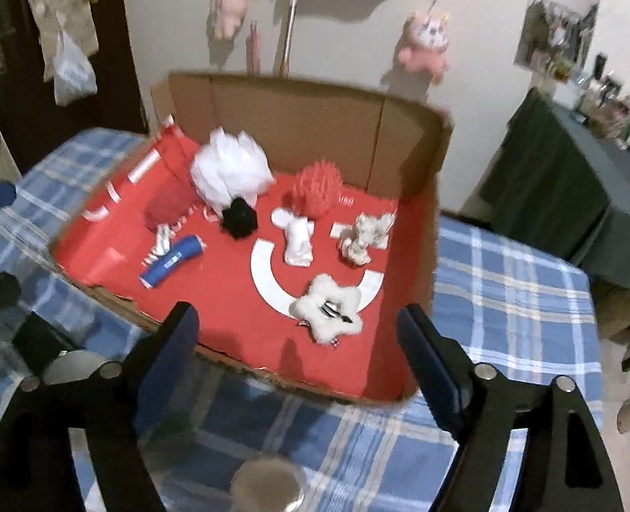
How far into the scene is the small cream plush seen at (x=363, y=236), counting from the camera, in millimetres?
Roughly 300 millimetres

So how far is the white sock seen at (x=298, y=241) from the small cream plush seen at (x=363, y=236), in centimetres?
Roughly 6 centimetres

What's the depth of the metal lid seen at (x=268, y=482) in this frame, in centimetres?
Roughly 13 centimetres

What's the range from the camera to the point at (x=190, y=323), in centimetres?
Roughly 10 centimetres

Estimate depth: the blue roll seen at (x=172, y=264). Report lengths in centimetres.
Roughly 29 centimetres

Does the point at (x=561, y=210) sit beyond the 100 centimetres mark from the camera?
No

